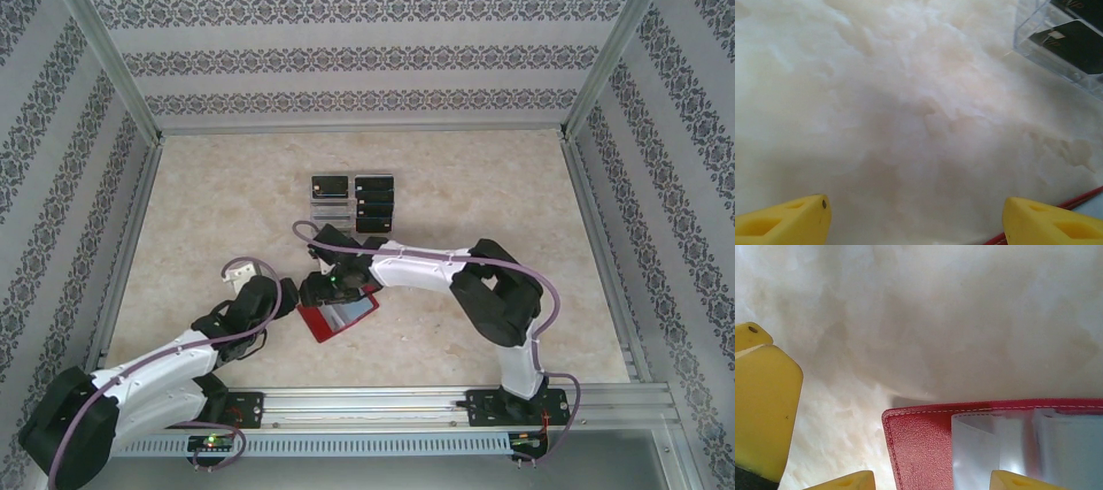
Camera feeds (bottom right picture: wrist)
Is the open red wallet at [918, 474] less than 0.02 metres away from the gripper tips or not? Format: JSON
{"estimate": false}
